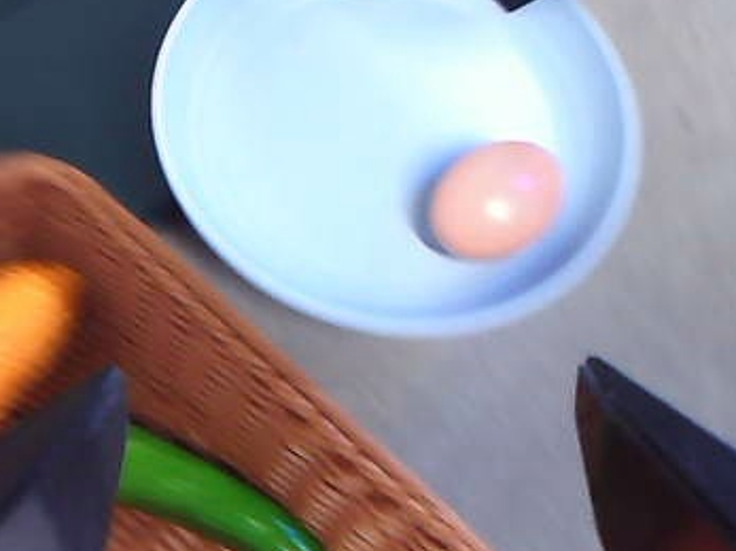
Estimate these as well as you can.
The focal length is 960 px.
Input: Which is the more compact object in reality, the plate @ column 300, row 94 or the egg @ column 493, row 196?
a) the egg
b) the plate
Output: a)
Input: Someone wants to drag the plate @ column 300, row 94 to the egg @ column 493, row 196. Do they drag it right or left in the picture?
a) left
b) right
Output: b)
Input: To get to the egg @ column 493, row 196, does the plate @ column 300, row 94 need to travel up or down in the frame?
a) up
b) down
Output: b)
Input: Which horizontal direction does the basket @ column 278, row 435 take toward the egg @ column 493, row 196 in this image, right or left?
a) left
b) right
Output: b)
Input: Down or up: in the picture, where is the egg @ column 493, row 196 compared with the basket @ column 278, row 435?
a) down
b) up
Output: b)
